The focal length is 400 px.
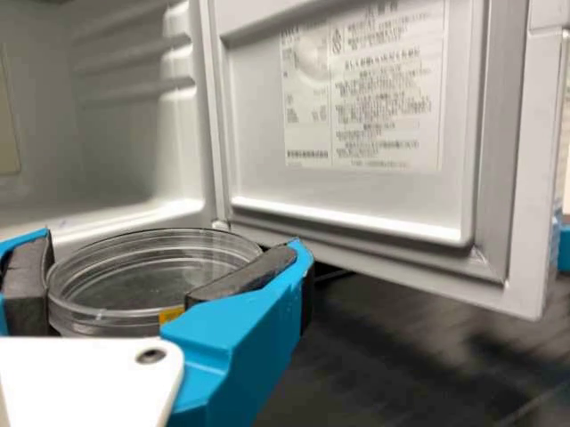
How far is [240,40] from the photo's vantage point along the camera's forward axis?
0.39 metres

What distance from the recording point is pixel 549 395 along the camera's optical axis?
8.81 inches

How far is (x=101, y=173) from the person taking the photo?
0.59 meters

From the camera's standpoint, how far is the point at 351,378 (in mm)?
251

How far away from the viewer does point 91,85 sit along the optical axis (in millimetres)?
558

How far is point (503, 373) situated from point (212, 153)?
0.35 meters

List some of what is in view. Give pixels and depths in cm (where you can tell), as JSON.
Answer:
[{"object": "dish", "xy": [142, 280]}, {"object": "opened door", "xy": [375, 124], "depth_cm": 28.7}]

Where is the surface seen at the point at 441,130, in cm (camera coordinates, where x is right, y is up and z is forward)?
(9.9, 5.0, 25.0)

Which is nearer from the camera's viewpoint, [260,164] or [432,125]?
[432,125]

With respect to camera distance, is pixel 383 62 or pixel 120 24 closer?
pixel 383 62

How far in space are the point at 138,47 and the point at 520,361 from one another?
1.602ft

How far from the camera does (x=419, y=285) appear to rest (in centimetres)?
28.4

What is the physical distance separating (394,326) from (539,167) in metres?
0.16

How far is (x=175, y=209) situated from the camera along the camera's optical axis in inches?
18.16

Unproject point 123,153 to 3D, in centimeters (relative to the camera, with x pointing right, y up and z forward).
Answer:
(-21.5, 7.8, 54.6)

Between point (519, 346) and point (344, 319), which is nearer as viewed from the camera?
point (519, 346)

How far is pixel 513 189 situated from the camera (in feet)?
0.73

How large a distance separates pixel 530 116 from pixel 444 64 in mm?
59
